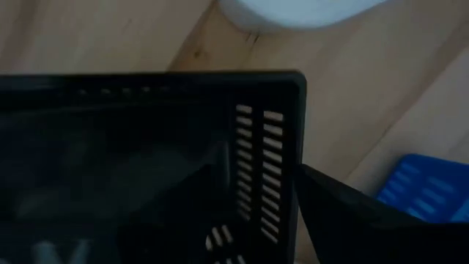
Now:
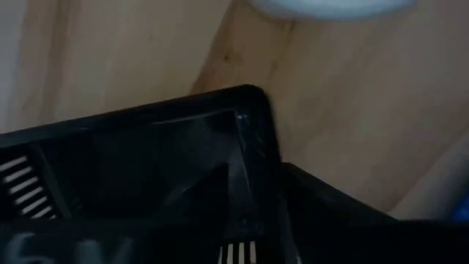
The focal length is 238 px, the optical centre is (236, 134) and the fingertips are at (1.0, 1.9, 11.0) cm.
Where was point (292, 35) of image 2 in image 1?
[255, 46]
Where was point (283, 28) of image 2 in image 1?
[247, 40]
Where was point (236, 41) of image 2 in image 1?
[207, 41]
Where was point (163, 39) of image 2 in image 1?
[142, 25]
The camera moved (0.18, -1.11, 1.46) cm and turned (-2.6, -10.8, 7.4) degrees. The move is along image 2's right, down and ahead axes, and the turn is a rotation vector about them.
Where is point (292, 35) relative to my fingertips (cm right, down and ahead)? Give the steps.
Same point in image 1: (255, 46)
Lens distortion: small
With the camera's turn undone = (255, 46) rotated by (2.6, 10.8, -7.4) degrees = (289, 26)
Shift in y = 26 - 35 = -9 px, too small to triangulate
Estimated depth ≈ 11.2 cm
Right of the camera = (x - centre x) * depth / focal length = (292 - 236) * 11.2 / 238 = 2.6 cm
Down from the camera = (y - centre y) * depth / focal length = (35 - 134) * 11.2 / 238 = -4.7 cm
Offset = (right, down, depth) - fingertips = (2.6, -4.7, 11.2) - (1.0, 1.9, 11.0) = (1.6, -6.6, 0.2) cm
Would the fingertips close on that exact spot? no
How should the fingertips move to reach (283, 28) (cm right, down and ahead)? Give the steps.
Same point in image 1: (247, 40)
Lens distortion: small
With the camera's turn undone = (247, 40) rotated by (2.6, 10.8, -7.4) degrees = (280, 21)
Shift in y = 21 - 28 = -7 px, too small to triangulate
Estimated depth ≈ 11.1 cm
Right of the camera = (x - centre x) * depth / focal length = (283 - 236) * 11.1 / 238 = 2.2 cm
Down from the camera = (y - centre y) * depth / focal length = (28 - 134) * 11.1 / 238 = -4.9 cm
Offset = (right, down, depth) - fingertips = (2.2, -4.9, 11.1) - (1.0, 1.9, 11.0) = (1.2, -6.8, 0.1) cm
Would the fingertips close on that exact spot? no
